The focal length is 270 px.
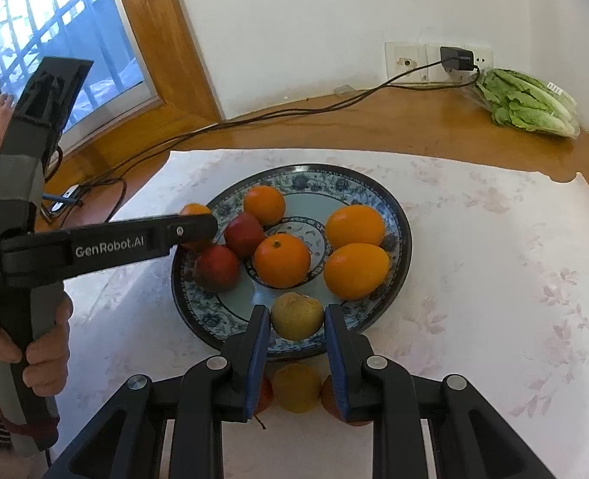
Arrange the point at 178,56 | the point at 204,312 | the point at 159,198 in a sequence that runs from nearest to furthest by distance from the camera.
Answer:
the point at 204,312
the point at 159,198
the point at 178,56

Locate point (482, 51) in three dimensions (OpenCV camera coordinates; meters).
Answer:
(0.401, -0.407, 0.355)

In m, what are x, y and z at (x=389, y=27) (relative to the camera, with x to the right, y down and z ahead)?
(0.174, -0.394, 0.355)

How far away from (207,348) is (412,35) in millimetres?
578

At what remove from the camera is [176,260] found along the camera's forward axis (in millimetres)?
194

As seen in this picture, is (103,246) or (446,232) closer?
(103,246)

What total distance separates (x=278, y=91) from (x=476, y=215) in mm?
411

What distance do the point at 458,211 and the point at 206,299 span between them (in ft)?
0.692

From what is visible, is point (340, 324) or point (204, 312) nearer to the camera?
point (340, 324)

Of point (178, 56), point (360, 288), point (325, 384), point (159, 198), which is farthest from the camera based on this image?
point (178, 56)

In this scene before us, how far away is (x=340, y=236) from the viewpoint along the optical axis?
0.541 feet

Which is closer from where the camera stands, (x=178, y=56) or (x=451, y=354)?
(x=451, y=354)

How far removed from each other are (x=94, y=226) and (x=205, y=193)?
210mm

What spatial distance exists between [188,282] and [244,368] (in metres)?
0.126

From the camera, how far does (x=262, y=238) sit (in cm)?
18.7

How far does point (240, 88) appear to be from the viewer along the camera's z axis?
0.434 m

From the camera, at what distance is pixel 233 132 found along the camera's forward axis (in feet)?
1.377

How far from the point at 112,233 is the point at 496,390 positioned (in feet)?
0.684

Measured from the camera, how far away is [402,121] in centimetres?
33.1

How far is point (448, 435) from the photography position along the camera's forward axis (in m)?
0.049

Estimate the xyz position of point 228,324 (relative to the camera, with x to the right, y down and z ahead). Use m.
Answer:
(-0.043, 0.054, 0.162)

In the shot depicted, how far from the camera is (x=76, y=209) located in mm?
410

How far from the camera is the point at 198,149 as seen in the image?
1.333 feet
